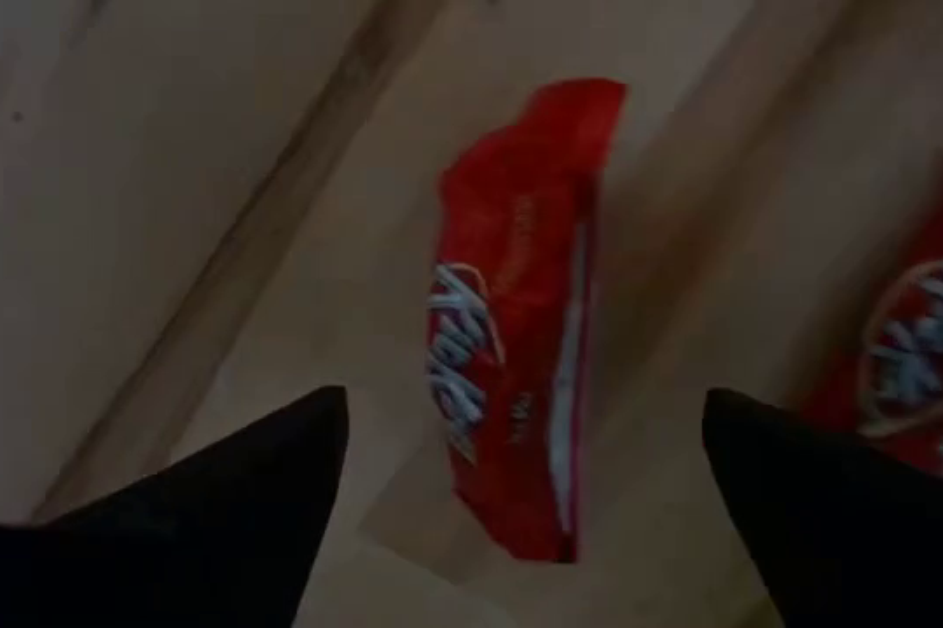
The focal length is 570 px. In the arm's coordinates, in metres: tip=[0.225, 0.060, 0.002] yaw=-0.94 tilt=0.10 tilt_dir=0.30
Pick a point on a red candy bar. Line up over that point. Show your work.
Red candy bar: at (523, 314)
Spot straight below the gripper: (534, 418)
Error right in the image ≈ -0.005 m
Error up in the image ≈ 0.024 m
Image right, in the arm's axes = (cos(yaw), sin(yaw)) = (cos(-0.94), sin(-0.94)) = (0.590, -0.808)
Image up, in the arm's axes = (-sin(yaw), cos(yaw)) = (0.808, 0.590)
Move = error right × image right + error up × image up = -0.005 × (0.590, -0.808) + 0.024 × (0.808, 0.590) = (0.016, 0.018) m
New position = tip + move = (0.225, 0.060) + (0.016, 0.018) = (0.241, 0.078) m
Distance to move = √(0.016² + 0.018²) = 0.024 m
Lined up before moving (within 0.02 m)? 0.024 ≥ 0.02, so no
